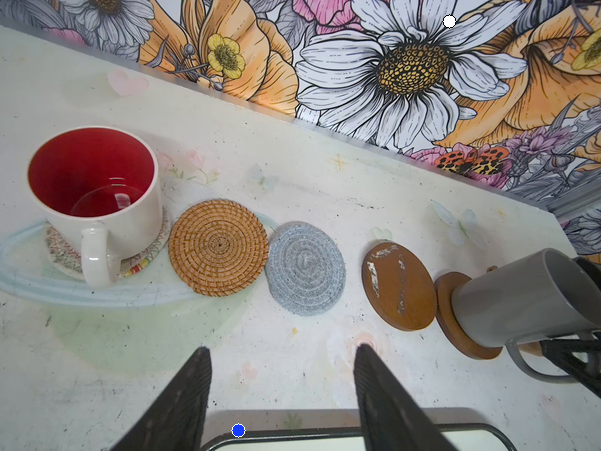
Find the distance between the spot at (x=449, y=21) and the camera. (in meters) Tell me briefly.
Measured from the camera, the spot at (x=449, y=21) is 0.352m away.

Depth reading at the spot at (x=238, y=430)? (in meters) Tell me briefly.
From where the picture was taken, the spot at (x=238, y=430) is about 0.218m away.

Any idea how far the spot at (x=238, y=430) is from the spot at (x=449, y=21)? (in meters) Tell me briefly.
Straight-line distance, the spot at (x=238, y=430) to the spot at (x=449, y=21): 0.512m.

